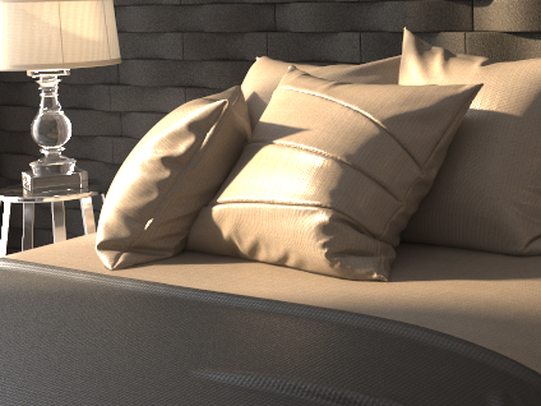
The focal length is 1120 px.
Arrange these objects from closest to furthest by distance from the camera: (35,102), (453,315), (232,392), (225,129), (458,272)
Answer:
(232,392) → (453,315) → (458,272) → (225,129) → (35,102)

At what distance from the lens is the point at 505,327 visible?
2060 millimetres

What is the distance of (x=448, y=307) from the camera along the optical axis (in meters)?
2.17

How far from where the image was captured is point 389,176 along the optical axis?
248cm

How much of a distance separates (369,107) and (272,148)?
0.79 ft

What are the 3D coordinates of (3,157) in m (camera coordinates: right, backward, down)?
(-1.08, -4.94, -0.20)

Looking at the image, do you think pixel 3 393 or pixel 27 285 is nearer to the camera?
pixel 3 393

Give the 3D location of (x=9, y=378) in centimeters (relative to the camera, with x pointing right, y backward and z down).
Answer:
(-40, -195, 27)

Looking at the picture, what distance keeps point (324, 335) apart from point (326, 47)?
1895 millimetres

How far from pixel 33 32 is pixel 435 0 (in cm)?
125

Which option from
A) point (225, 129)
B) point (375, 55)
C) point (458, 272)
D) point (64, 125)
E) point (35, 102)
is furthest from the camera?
point (35, 102)

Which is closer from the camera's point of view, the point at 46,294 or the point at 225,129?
the point at 46,294

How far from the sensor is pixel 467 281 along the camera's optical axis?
2328mm

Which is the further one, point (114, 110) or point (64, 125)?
point (114, 110)

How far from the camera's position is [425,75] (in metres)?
2.76

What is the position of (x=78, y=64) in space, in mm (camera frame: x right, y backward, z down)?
(-594, -3697, -441)

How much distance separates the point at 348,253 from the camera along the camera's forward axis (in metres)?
2.43

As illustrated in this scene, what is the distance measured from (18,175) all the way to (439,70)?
8.40 ft

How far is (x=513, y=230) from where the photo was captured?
8.18ft

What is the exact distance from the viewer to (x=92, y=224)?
3.84 meters

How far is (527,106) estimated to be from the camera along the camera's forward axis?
2.55m

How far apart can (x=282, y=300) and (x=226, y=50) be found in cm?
189

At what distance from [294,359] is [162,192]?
2.94 ft
